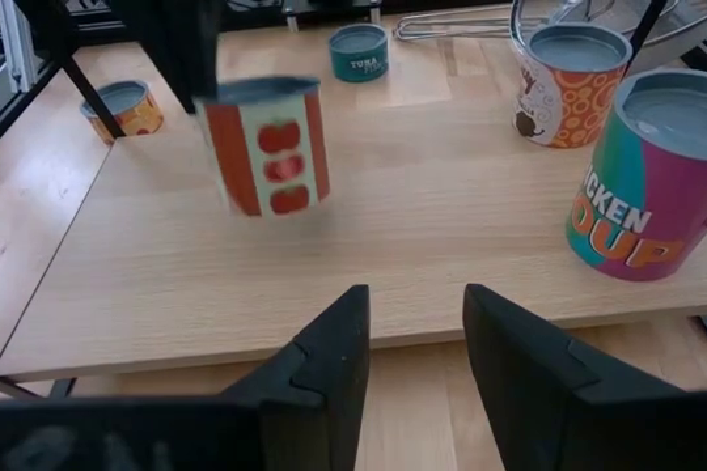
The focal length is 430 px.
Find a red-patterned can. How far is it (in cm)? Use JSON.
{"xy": [262, 117], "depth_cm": 19.6}
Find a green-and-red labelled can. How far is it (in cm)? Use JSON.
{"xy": [695, 130], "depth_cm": 18.4}
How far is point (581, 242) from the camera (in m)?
0.234
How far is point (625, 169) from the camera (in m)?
0.187
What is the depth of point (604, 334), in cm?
25.3
